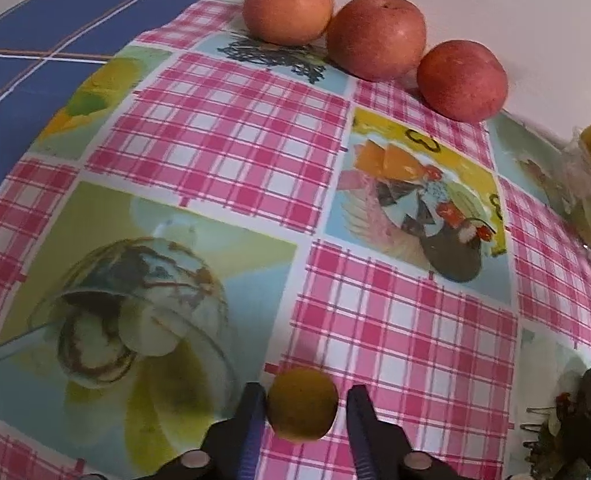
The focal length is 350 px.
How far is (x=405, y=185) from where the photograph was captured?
7.53 inches

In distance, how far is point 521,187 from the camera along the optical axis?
24.2 cm

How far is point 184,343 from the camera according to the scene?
12.4 centimetres

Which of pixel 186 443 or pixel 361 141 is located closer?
pixel 186 443

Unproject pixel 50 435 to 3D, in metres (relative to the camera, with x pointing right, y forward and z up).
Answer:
(-0.092, 0.092, -0.067)

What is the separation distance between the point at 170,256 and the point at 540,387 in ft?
0.67

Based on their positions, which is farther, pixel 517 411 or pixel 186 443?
pixel 517 411

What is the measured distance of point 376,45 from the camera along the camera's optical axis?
0.734 ft

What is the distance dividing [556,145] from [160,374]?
1.440 feet

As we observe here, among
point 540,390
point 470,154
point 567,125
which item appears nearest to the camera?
point 540,390

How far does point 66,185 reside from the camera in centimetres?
14.7

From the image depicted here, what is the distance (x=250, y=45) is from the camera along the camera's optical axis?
0.808 feet

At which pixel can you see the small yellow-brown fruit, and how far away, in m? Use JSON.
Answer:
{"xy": [302, 405], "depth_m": 0.104}

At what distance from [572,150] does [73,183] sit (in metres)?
0.38

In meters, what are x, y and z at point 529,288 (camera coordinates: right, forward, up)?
(0.143, 0.179, -0.024)

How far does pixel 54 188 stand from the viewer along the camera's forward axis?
145mm

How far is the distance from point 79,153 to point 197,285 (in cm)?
10.2

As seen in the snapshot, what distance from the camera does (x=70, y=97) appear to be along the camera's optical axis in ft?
0.59
